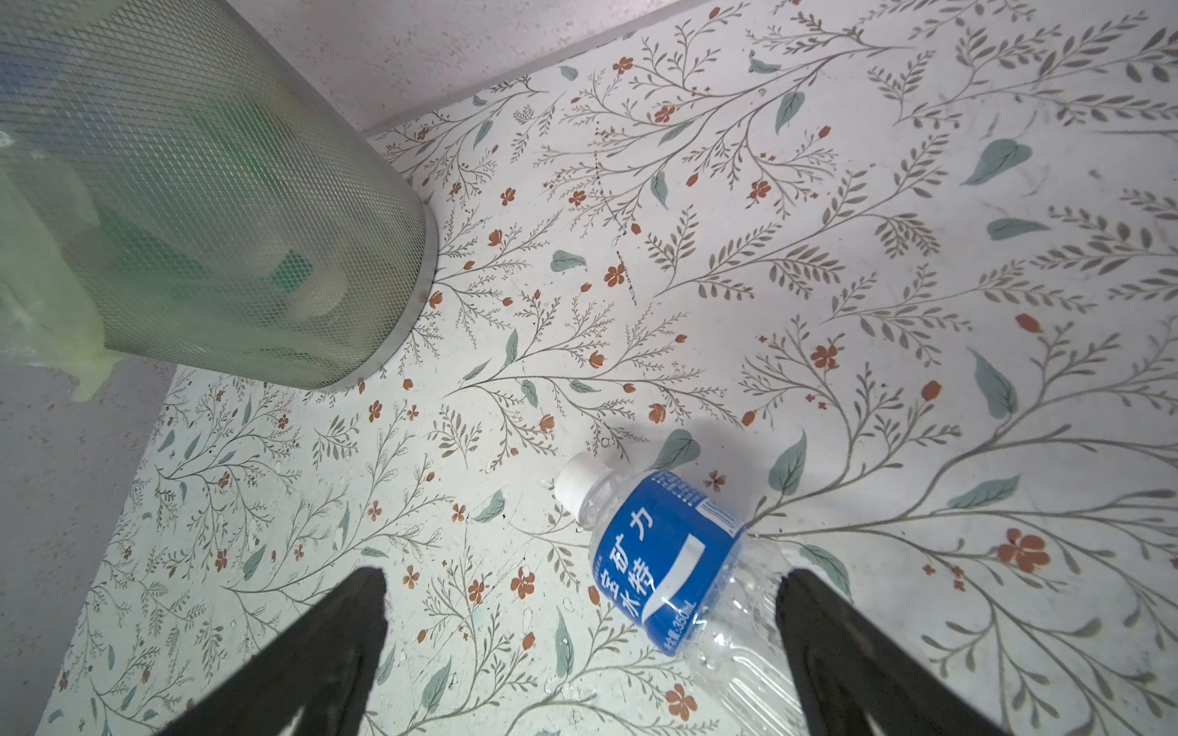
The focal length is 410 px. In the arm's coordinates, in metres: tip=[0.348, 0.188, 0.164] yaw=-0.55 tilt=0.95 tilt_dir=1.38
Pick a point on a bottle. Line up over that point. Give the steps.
Bottle: pixel (689, 578)
Where the gripper would land: (679, 575)
Error right in the image: about 0.004 m
Error up in the image: about -0.001 m
Image right, in the arm's axes = (cos(yaw), sin(yaw)) = (cos(-0.55), sin(-0.55)) = (0.853, -0.523)
Image up, in the arm's axes = (-sin(yaw), cos(yaw)) = (0.523, 0.853)
Move = error right * image right + error up * image up = 0.004 * (0.853, -0.523) + (-0.001) * (0.523, 0.853) = (0.003, -0.003) m
New position = tip + move = (0.348, 0.188) + (0.003, -0.003) = (0.351, 0.185) m
Distance to move = sqrt(0.003^2 + (-0.003)^2) = 0.004 m
Lined up before moving (within 0.02 m)? 0.004 < 0.02, so yes
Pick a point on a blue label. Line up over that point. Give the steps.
Blue label: pixel (669, 540)
Where the gripper would land: (679, 575)
Error right in the image: about -0.004 m
Error up in the image: about 0.012 m
Image right, in the arm's axes = (cos(yaw), sin(yaw)) = (cos(-0.55), sin(-0.55)) = (0.853, -0.523)
Image up, in the arm's axes = (-sin(yaw), cos(yaw)) = (0.523, 0.853)
Move = error right * image right + error up * image up = -0.004 * (0.853, -0.523) + 0.012 * (0.523, 0.853) = (0.003, 0.012) m
New position = tip + move = (0.348, 0.188) + (0.003, 0.012) = (0.351, 0.200) m
Distance to move = sqrt(0.003^2 + 0.012^2) = 0.012 m
Lined up before moving (within 0.02 m)? 0.012 < 0.02, so yes
